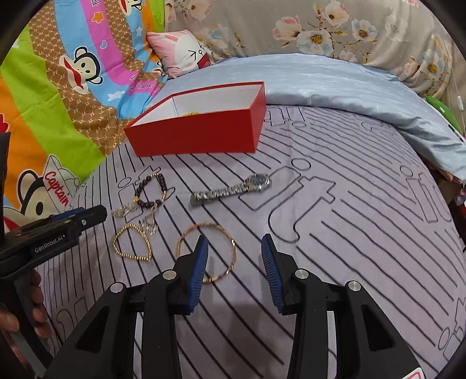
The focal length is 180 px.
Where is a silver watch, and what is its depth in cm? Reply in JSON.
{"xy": [258, 182], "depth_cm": 20.1}
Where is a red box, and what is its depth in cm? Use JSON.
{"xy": [229, 121], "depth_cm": 21.9}
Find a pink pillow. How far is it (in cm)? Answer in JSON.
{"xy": [182, 54], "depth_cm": 72.9}
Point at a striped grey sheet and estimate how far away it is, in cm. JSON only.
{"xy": [353, 203], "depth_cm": 16.3}
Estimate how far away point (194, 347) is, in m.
0.10
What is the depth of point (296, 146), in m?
0.25
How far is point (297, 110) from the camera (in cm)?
33.9
